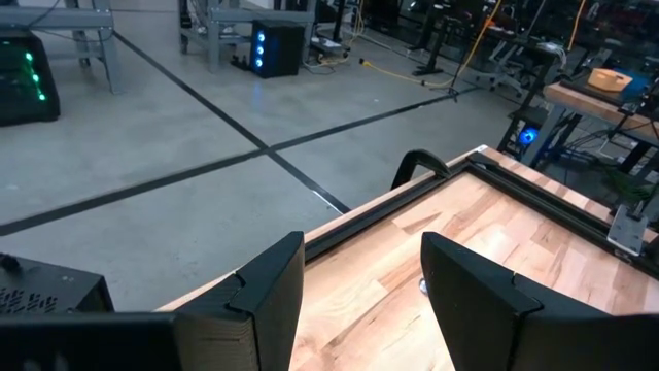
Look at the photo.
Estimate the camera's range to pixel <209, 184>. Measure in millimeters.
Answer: around 1840 millimeters
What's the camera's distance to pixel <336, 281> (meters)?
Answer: around 0.425 meters
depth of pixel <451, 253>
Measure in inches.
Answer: around 3.4 inches
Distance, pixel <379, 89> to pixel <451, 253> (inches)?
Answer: around 149.2 inches
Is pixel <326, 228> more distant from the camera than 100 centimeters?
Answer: nope
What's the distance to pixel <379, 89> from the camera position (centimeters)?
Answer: around 367.7 centimeters
